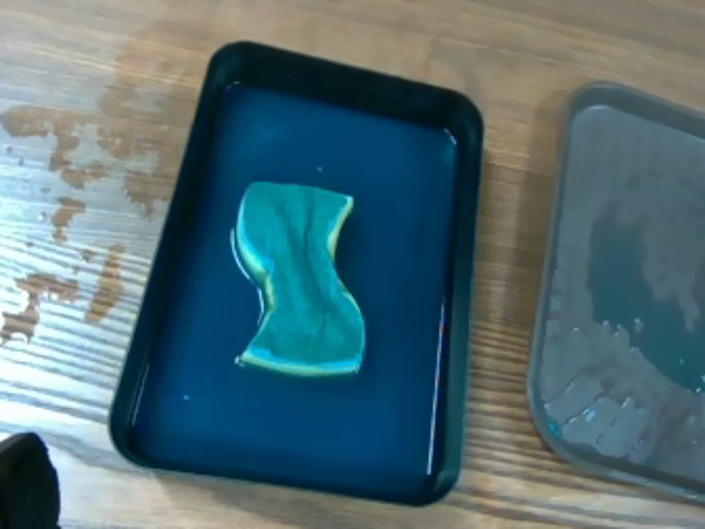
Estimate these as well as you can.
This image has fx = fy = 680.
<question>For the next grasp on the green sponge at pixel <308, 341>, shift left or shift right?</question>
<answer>left</answer>
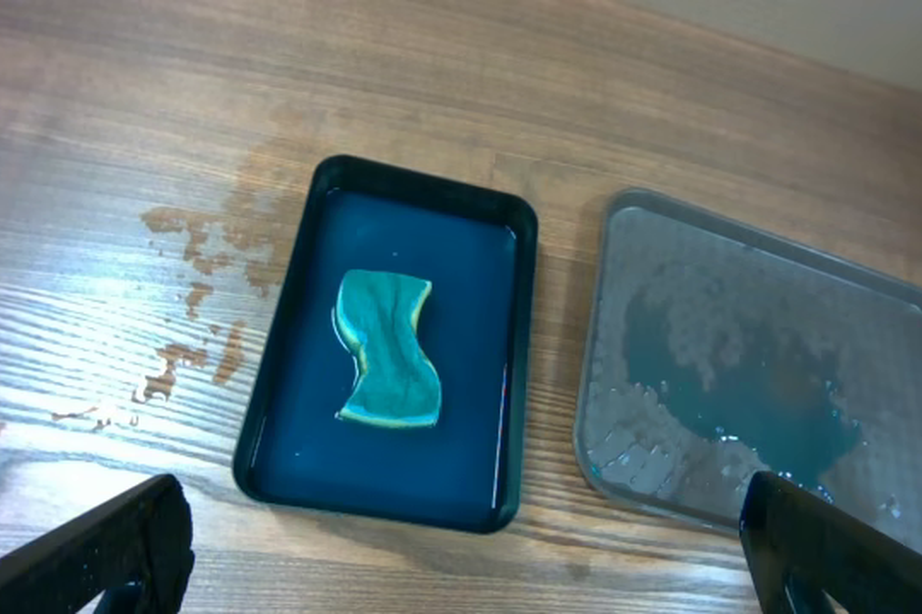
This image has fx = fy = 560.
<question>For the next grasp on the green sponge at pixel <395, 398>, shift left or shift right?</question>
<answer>left</answer>
